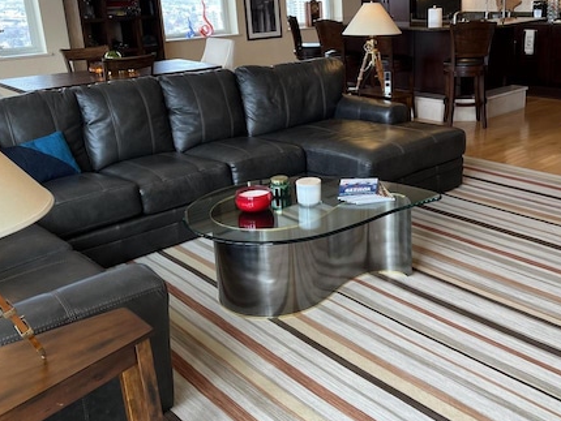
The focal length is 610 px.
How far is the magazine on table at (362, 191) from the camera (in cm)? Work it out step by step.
Edges: (337, 196), (393, 195)
Physical span ≈ 27.6 cm
Span in the image = √((393 − 337)² + (196 − 195)²) = 56 px
Distance from the camera = focal length × physical span / span in the image = 610 × 27.6 / 56 = 300.6 cm
